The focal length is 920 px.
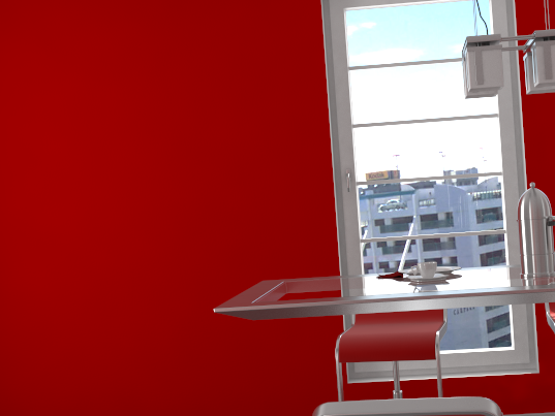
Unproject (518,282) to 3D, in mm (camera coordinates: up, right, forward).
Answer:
(-216, 697, 2609)

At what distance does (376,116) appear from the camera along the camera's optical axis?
490cm

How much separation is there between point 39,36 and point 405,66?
77.5 inches

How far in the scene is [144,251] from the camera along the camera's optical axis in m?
4.97

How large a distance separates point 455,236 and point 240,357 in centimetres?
132

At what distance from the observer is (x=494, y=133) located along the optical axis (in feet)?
15.8

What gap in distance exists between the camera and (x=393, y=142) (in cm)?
489

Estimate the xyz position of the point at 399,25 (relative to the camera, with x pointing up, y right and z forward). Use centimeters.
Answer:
(98, 65, 487)

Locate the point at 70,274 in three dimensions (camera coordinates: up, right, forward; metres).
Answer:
(-0.36, -1.11, 5.04)

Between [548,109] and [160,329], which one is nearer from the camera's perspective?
[548,109]

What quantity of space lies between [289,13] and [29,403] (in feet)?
8.28

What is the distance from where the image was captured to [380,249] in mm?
4904

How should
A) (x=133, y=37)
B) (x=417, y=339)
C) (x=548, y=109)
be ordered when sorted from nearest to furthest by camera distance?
(x=417, y=339)
(x=548, y=109)
(x=133, y=37)

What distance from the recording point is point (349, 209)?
491cm

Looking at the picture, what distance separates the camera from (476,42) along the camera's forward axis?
2.68 m

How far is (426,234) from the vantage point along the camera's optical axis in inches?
192

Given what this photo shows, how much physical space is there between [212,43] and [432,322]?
2028 millimetres

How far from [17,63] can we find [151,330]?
1611 mm

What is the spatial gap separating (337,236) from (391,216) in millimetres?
323

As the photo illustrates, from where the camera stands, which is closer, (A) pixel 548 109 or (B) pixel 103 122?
(A) pixel 548 109

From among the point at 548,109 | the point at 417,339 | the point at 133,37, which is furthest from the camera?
the point at 133,37

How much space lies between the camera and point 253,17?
4860 millimetres
